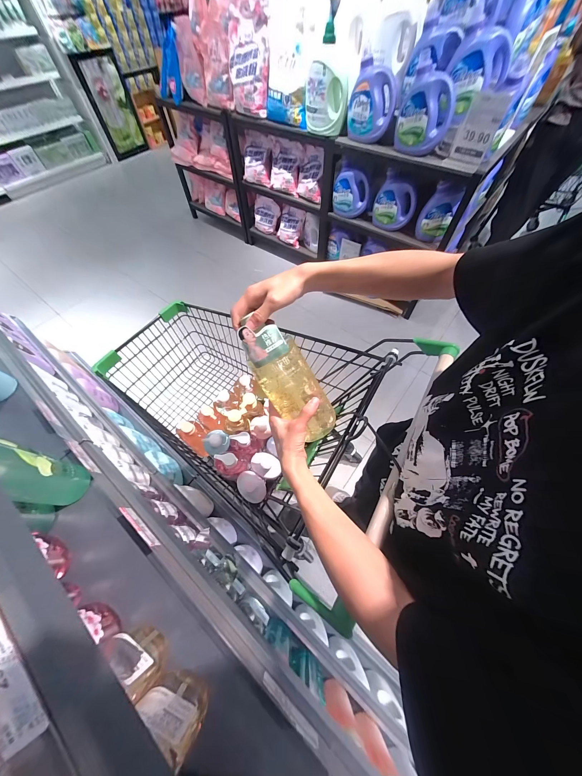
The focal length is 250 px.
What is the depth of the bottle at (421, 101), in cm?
106.9
